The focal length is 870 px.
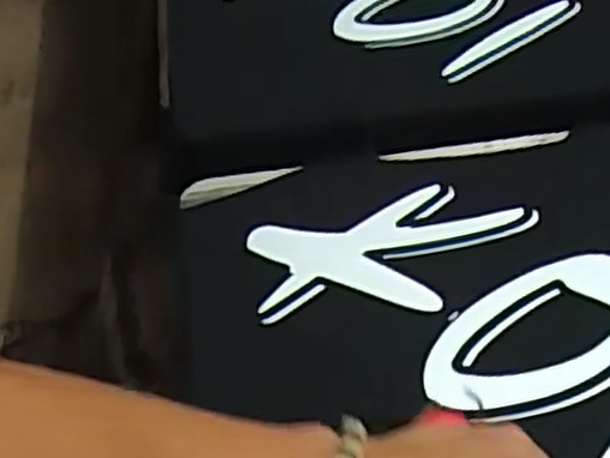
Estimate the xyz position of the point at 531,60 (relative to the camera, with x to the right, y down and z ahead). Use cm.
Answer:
(25.2, -18.7, 94.0)

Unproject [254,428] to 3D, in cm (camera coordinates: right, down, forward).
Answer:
(-2.0, 8.3, 36.5)

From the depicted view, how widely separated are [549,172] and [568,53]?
201 mm

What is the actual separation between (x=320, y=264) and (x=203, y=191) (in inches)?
5.72

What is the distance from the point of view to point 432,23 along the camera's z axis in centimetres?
94.0

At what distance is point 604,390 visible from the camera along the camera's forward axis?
63.9cm

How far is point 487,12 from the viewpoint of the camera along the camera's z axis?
0.93 meters

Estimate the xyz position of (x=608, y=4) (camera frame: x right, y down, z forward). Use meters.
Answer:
(0.341, -0.253, 0.939)

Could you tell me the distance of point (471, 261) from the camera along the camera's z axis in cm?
74.4

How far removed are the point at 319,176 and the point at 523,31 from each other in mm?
597

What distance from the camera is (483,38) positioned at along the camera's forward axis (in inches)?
36.26

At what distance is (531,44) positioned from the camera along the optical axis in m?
0.93

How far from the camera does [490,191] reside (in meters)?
0.81

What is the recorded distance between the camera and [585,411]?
62.9 centimetres

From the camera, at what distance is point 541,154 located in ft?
2.65

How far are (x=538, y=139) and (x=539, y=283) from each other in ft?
0.54
